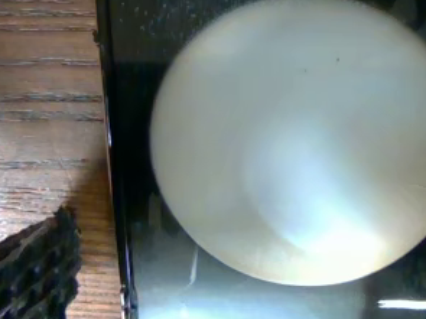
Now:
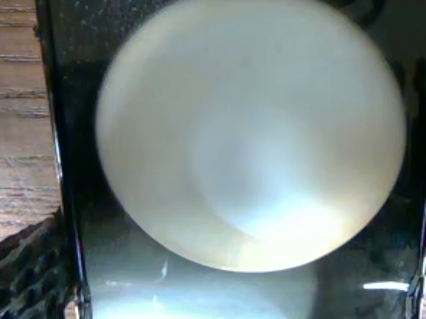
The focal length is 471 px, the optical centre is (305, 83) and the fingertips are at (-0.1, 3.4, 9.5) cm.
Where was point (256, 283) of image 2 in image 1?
[303, 297]
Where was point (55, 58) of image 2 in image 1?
[113, 63]
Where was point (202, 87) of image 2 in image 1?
[257, 96]
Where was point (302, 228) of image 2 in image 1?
[351, 243]
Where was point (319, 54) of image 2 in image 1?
[378, 64]
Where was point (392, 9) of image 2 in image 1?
out of view
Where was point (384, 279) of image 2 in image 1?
out of view
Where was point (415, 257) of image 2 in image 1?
out of view
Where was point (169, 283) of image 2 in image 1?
[215, 293]
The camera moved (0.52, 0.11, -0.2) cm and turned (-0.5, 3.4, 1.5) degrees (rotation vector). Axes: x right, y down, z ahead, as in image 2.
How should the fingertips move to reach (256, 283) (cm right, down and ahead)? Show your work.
In image 1: (303, 297)
Lens distortion: small
With the camera's turn undone = (303, 297) rotated by (0.5, -3.4, -1.5) degrees = (281, 293)
Disparity in x = 281 − 256 = 25 px
Pixels from centre = 281 − 305 = -24 px
Depth = (focal length × move right − pixels from centre × move ahead) / disparity = (471 × 0.52 − (-24) × (-0.2)) / 25 = (244.92 − 4.8) / 25 = 240.12 / 25 = 9.6 cm
Right of the camera = (x − centre x) × depth / focal length = (256 − 305) × 9.6 / 471 = -1.0 cm
Down from the camera = (y − centre y) × depth / focal length = (283 − 83) × 9.6 / 471 = 4.1 cm
Offset = (right, down, depth) − fingertips = (-1.0, 4.1, 9.6) − (-0.1, 3.4, 9.5) = (-0.9, 0.7, 0.1) cm
Would the fingertips close on that exact spot? yes
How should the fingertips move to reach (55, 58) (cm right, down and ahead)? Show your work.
In image 1: (113, 63)
Lens distortion: small
With the camera's turn undone = (113, 63) rotated by (0.5, -3.4, -1.5) degrees = (79, 64)
Disparity in x = 79 − 55 = 24 px
Pixels from centre = 79 − 305 = -226 px
Depth = (focal length × move right − pixels from centre × move ahead) / disparity = (471 × 0.52 − (-226) × (-0.2)) / 24 = (244.92 − 45.2) / 24 = 199.72 / 24 = 8.3 cm
Right of the camera = (x − centre x) × depth / focal length = (55 − 305) × 8.3 / 471 = -4.4 cm
Down from the camera = (y − centre y) × depth / focal length = (58 − 83) × 8.3 / 471 = -0.4 cm
Offset = (right, down, depth) − fingertips = (-4.4, -0.4, 8.3) − (-0.1, 3.4, 9.5) = (-4.3, -3.8, -1.2) cm
Would the fingertips close on that exact spot? no
